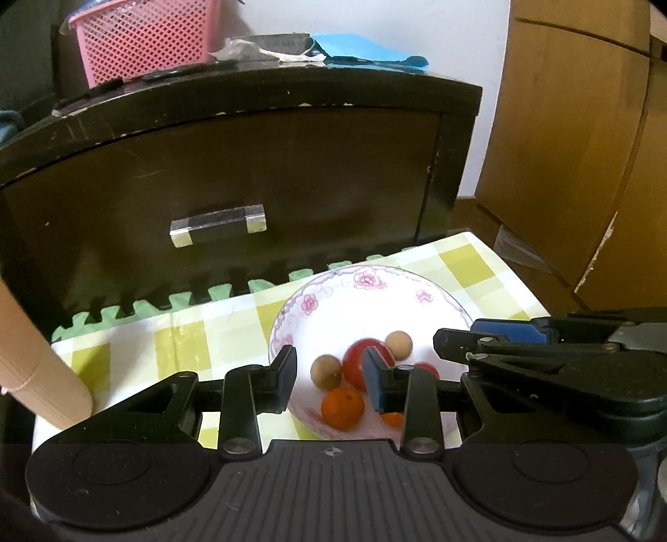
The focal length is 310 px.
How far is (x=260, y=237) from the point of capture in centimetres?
31.1

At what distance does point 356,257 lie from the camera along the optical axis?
37.2cm

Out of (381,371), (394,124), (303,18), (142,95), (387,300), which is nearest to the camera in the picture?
(381,371)

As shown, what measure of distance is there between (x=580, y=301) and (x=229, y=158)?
78.4 cm

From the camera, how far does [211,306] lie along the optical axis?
0.311m

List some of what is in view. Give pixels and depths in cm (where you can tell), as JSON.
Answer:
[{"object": "big red fruit", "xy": [357, 363]}, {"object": "tan fruit", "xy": [326, 372], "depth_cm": 23.6}]

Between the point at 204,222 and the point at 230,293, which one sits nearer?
the point at 204,222

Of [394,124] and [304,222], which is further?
[304,222]

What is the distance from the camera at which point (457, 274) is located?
354 millimetres

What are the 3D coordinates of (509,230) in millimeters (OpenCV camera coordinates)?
(512, -151, 797)

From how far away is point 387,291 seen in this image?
12.36 inches

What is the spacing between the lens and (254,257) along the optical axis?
1.067 feet

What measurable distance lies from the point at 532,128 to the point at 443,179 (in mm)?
552

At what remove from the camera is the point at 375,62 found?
326mm

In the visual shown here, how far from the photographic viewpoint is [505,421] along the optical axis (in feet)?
0.208

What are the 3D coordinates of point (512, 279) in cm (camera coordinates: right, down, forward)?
(22.8, -0.4, 35.1)

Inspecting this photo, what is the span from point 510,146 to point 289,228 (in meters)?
0.736

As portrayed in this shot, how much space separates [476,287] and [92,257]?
42.9 centimetres
